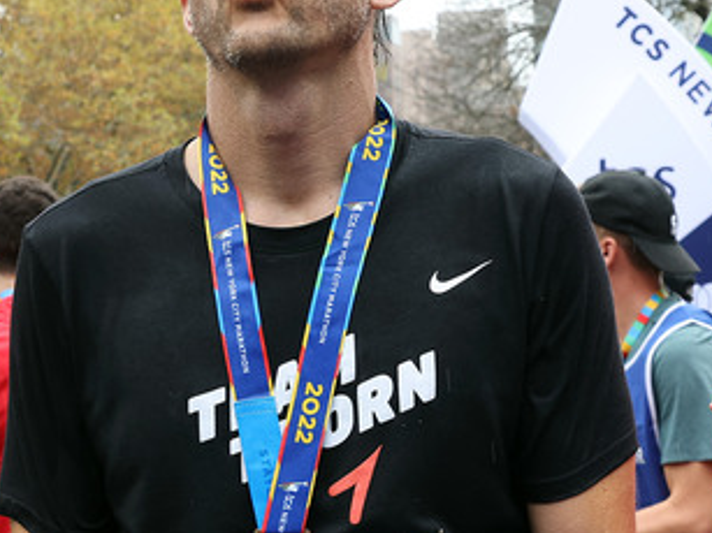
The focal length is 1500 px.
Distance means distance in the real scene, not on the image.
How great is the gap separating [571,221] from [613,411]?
0.26 m

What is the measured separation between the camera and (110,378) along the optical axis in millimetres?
2004

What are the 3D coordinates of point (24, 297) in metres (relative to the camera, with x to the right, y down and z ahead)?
(-0.46, 0.04, 2.09)

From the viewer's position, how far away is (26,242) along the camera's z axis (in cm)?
212

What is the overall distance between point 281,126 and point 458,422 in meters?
0.47

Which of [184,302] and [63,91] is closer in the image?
[184,302]

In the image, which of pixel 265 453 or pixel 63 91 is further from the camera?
pixel 63 91

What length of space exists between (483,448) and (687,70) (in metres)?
4.24

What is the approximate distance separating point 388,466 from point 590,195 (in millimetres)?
2598

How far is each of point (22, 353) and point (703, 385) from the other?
2243 millimetres

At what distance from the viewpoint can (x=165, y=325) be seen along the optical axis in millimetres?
1999

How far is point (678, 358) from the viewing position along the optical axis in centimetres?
394

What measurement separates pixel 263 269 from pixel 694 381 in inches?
83.6

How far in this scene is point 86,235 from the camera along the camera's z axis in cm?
208

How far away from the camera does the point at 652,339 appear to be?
4.08m

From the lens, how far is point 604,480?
198cm

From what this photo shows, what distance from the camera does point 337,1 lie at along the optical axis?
6.79ft

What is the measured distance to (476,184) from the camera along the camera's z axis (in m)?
2.06

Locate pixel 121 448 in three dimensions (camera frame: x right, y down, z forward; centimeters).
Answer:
(-31, 24, 198)

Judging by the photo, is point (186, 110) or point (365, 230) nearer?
point (365, 230)

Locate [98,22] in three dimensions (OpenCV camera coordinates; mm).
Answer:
(-6585, -6257, 38195)
